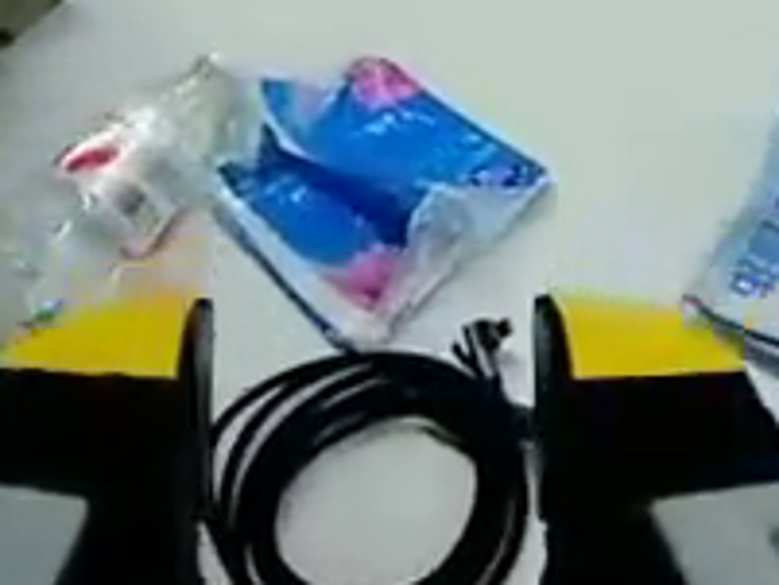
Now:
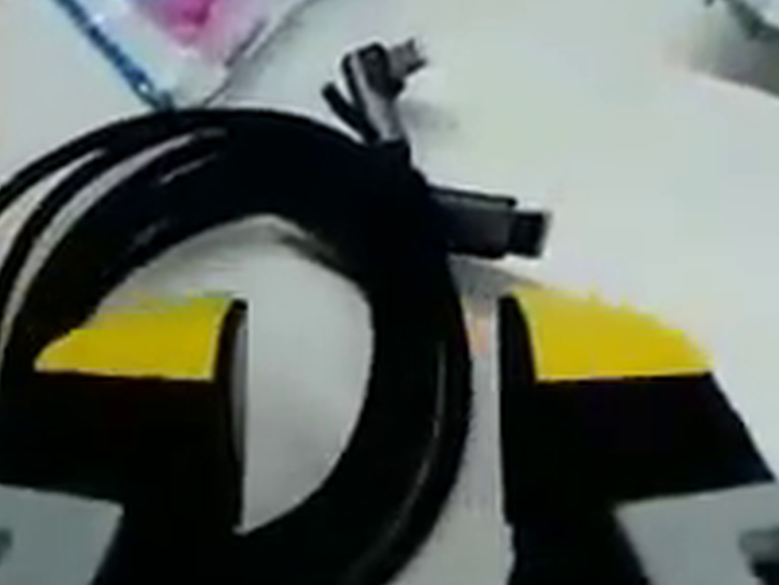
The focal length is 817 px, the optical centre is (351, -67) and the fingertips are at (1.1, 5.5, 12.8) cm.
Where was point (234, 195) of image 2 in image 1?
[388, 406]
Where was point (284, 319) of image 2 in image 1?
[414, 476]
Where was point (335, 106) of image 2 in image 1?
[457, 355]
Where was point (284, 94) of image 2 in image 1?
[424, 345]
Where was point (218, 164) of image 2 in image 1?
[375, 387]
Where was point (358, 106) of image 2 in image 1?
[472, 356]
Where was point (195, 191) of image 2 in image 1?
[360, 404]
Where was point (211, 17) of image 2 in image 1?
[383, 294]
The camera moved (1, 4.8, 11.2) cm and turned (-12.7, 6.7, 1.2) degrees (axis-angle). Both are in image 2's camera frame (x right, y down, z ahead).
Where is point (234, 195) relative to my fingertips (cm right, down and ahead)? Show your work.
In image 1: (388, 406)
Lens distortion: too large to triangulate
Estimated depth: about 15.6 cm
Right of the camera: about -2.3 cm
Down from the camera: about 5.2 cm
From the fingertips = (right, down, depth) - fingertips = (-2.3, 5.2, 15.6) - (1.1, 5.5, 12.8) = (-3.4, -0.3, 2.8) cm
Between the fingers? no
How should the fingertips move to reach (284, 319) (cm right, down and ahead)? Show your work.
In image 1: (414, 476)
Lens distortion: too large to triangulate
Estimated depth: about 14.3 cm
Right of the camera: about -1.3 cm
Down from the camera: about 7.4 cm
From the fingertips = (right, down, depth) - fingertips = (-1.3, 7.4, 14.3) - (1.1, 5.5, 12.8) = (-2.4, 1.9, 1.5) cm
Between the fingers? no
